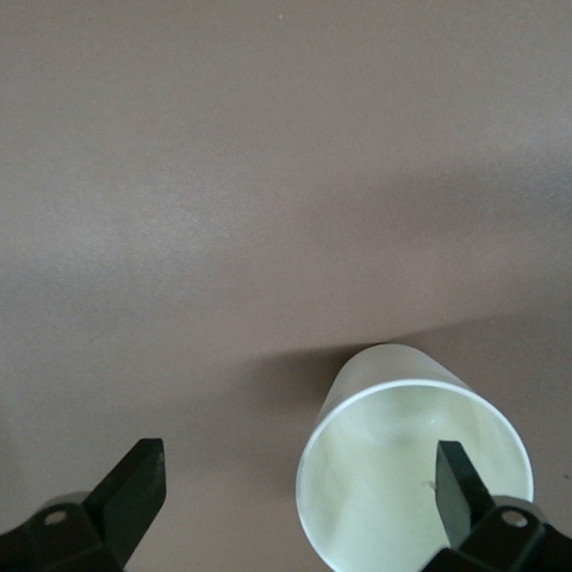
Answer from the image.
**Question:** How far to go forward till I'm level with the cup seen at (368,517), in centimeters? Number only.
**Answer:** 1.7

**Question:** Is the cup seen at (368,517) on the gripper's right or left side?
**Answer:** right

